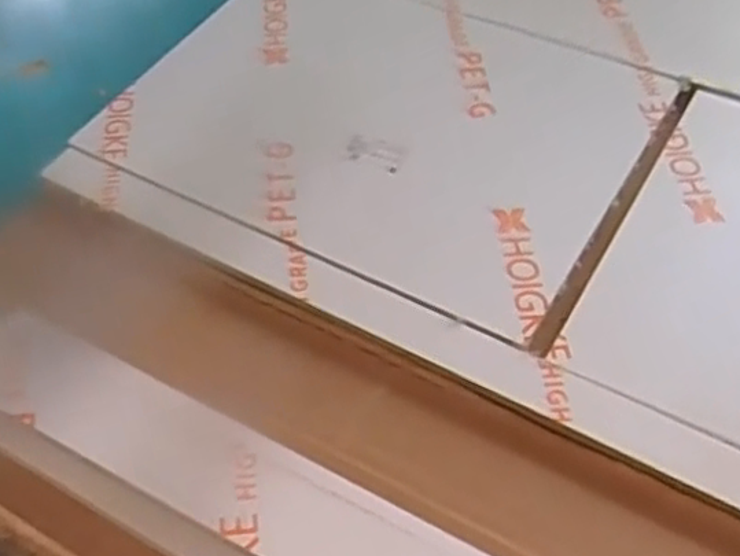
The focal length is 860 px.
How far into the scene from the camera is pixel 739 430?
596 millimetres

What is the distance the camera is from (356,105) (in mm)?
794

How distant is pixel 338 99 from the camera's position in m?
0.798

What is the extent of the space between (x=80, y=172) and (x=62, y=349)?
194mm

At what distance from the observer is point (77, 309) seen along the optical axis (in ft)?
2.143

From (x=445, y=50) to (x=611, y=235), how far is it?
0.269 meters

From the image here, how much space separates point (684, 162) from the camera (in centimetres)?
75.2

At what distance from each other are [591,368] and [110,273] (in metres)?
0.373

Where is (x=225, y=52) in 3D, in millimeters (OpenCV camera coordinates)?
(-143, -222, 851)

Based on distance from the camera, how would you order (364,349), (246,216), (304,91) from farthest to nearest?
1. (304,91)
2. (246,216)
3. (364,349)

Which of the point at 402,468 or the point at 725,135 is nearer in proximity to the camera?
the point at 402,468

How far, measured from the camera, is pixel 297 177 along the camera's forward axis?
2.408 feet

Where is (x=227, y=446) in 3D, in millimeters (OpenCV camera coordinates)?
(-92, 109, 546)

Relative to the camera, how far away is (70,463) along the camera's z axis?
0.552 meters

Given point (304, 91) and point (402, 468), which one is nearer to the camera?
point (402, 468)

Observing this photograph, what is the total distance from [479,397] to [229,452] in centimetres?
17.7

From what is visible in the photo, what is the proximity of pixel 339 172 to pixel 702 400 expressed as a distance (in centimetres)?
33.6

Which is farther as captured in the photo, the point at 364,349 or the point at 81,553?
the point at 364,349

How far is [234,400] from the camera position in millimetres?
619

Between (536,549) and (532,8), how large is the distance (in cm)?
57.8

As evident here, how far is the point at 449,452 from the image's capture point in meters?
0.587

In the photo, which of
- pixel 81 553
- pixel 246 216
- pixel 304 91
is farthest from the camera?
pixel 304 91

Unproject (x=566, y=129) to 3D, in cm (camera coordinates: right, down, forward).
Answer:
(17.2, -13.0, 77.7)
